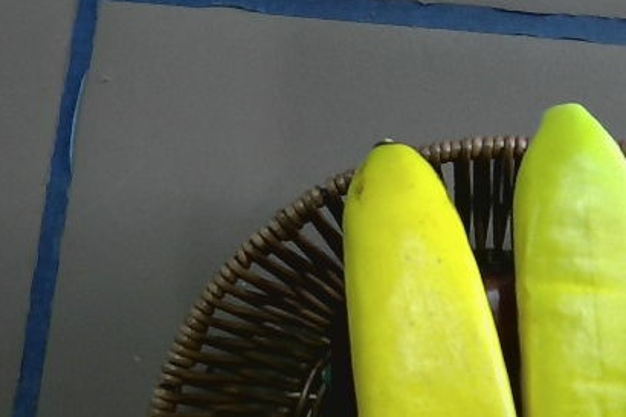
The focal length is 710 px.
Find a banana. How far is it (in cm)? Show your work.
Location: (435, 413)
Edges: (358, 400), (507, 382)
Span in the image = √((507 − 358)² + (400 − 382)²) = 150 px
Real span ≈ 3.5 cm
Depth = focal length × real span / span in the image = 710 × 3.5 / 150 = 16.6 cm
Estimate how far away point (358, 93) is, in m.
0.272
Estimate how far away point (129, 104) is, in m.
0.282
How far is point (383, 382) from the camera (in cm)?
16.7
